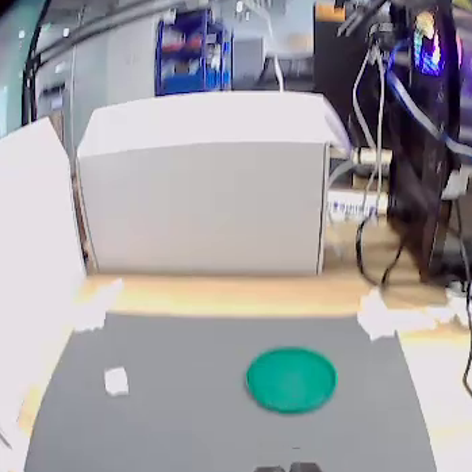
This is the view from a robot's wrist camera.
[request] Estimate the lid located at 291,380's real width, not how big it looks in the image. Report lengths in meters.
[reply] 0.088 meters
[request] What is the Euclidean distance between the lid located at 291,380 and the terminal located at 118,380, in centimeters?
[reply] 17.8 centimeters
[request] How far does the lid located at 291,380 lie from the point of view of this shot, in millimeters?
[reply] 352 millimeters
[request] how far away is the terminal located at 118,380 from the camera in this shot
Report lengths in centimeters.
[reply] 34.2 centimeters
